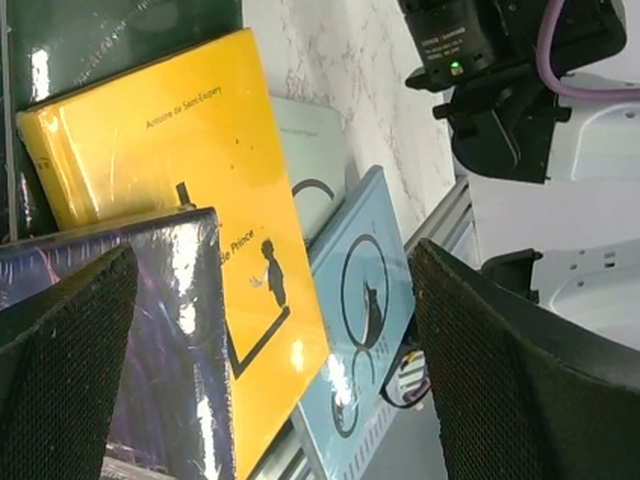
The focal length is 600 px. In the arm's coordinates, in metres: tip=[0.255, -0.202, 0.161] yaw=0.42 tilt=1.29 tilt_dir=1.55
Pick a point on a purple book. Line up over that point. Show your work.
Purple book: pixel (170, 421)
Where the gripper would land: (51, 257)
Gap right in the picture ≈ 0.055 m
Gap up in the picture ≈ -0.063 m
Picture right, in the arm's axes = (cos(yaw), sin(yaw)) = (cos(0.42), sin(0.42)) = (0.913, 0.408)
Picture up, in the arm's axes = (-sin(yaw), cos(yaw)) = (-0.408, 0.913)
Move = gap right × picture right + gap up × picture up = 0.055 × (0.913, 0.408) + (-0.063) × (-0.408, 0.913) = (0.076, -0.035) m
Goal = tip + move = (0.255, -0.202) + (0.076, -0.035) = (0.331, -0.237) m
Length of the move = √(0.076² + (-0.035)²) = 0.084 m
Lined up already (within 0.02 m)? 0.084 ≥ 0.02, so no
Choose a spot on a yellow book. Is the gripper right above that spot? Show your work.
Yellow book: pixel (180, 130)
Where the gripper would land: (51, 257)
Gap right in the picture ≈ 0.068 m
Gap up in the picture ≈ 0.059 m
Picture right, in the arm's axes = (cos(yaw), sin(yaw)) = (cos(0.42), sin(0.42)) = (0.913, 0.408)
Picture up, in the arm's axes = (-sin(yaw), cos(yaw)) = (-0.408, 0.913)
Move = gap right × picture right + gap up × picture up = 0.068 × (0.913, 0.408) + 0.059 × (-0.408, 0.913) = (0.038, 0.082) m
Goal = tip + move = (0.255, -0.202) + (0.038, 0.082) = (0.293, -0.120) m
Length of the move = √(0.038² + 0.082²) = 0.090 m
Lined up (within 0.02 m)? 0.090 ≥ 0.02, so no
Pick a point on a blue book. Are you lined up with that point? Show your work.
Blue book: pixel (357, 259)
Where the gripper would land: (51, 257)
Gap right in the picture ≈ 0.299 m
Gap up in the picture ≈ 0.007 m
Picture right, in the arm's axes = (cos(yaw), sin(yaw)) = (cos(0.42), sin(0.42)) = (0.913, 0.408)
Picture up, in the arm's axes = (-sin(yaw), cos(yaw)) = (-0.408, 0.913)
Move = gap right × picture right + gap up × picture up = 0.299 × (0.913, 0.408) + 0.007 × (-0.408, 0.913) = (0.270, 0.128) m
Goal = tip + move = (0.255, -0.202) + (0.270, 0.128) = (0.525, -0.074) m
Length of the move = √(0.270² + 0.128²) = 0.299 m
Lined up (within 0.02 m)? 0.299 ≥ 0.02, so no
